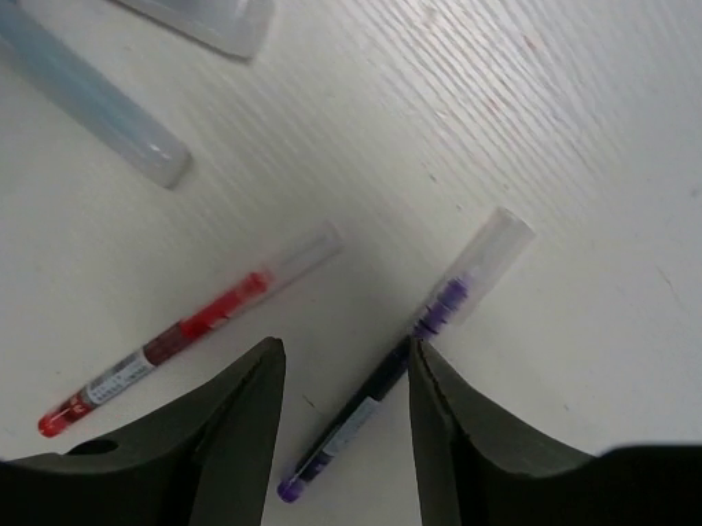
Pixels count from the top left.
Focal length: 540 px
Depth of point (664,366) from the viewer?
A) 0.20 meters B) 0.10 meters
A)

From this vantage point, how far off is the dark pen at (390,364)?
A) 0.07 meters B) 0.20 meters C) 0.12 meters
B)

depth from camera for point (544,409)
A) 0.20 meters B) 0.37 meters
A)

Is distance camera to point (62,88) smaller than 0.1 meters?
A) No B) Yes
A)

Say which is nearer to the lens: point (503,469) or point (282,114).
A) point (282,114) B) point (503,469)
B)

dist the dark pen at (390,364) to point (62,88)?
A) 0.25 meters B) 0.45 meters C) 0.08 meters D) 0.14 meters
D)

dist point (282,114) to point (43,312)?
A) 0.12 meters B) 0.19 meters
A)

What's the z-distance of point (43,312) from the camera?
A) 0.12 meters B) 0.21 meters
B)

